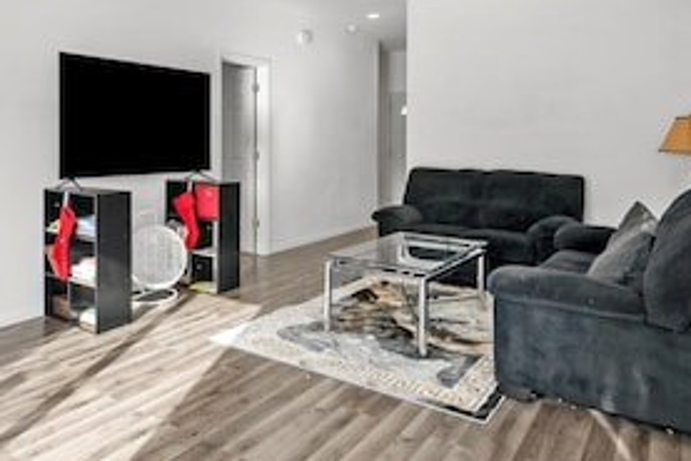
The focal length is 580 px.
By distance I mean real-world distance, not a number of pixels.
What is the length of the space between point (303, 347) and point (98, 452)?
147 cm

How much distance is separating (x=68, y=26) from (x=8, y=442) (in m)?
2.79

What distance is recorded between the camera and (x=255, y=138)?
236 inches

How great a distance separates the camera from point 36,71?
3485 mm

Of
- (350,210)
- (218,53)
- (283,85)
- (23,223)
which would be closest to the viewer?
(23,223)

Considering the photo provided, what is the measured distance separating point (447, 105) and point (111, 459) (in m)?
4.82

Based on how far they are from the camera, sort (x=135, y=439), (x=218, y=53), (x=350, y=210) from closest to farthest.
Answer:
1. (x=135, y=439)
2. (x=218, y=53)
3. (x=350, y=210)

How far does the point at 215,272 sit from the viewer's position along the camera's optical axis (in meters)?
4.63

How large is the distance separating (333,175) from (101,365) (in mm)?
4481

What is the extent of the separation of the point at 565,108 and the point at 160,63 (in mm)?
3639

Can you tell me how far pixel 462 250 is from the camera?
4.20 meters

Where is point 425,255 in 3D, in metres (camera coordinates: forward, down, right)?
(4.22, 0.12, 0.46)

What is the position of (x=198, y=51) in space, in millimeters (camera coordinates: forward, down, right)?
(4929, -1649, -1375)

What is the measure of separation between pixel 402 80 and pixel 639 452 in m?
7.27

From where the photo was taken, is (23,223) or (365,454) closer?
(365,454)

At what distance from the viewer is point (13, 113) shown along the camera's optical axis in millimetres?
3381

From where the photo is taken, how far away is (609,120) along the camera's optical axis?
5537mm

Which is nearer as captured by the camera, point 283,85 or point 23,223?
point 23,223

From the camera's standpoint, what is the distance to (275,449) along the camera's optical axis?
8.18 feet

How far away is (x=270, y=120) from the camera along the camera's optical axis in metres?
5.99

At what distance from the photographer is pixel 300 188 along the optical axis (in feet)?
21.7

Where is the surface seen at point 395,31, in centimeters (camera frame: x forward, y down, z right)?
(767, -269, 55)
